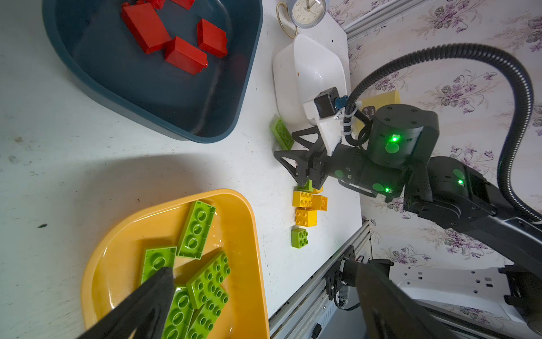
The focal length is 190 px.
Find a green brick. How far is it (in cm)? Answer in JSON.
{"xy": [192, 239], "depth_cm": 24.4}
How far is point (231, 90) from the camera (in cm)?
25.9
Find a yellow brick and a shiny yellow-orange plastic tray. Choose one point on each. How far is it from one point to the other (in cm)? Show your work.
Yellow brick: pixel (305, 215), depth ≈ 41.1 cm
Shiny yellow-orange plastic tray: pixel (151, 228), depth ≈ 21.6 cm
Offset in the image plane ≈ 21.7 cm
Depth offset = 41.1 - 21.6 = 19.5 cm
Straight-line distance = √(offset in the image plane² + depth offset²) = √(21.7² + 19.5²) = 29.2 cm
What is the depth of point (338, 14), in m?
0.691
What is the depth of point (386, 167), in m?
0.259
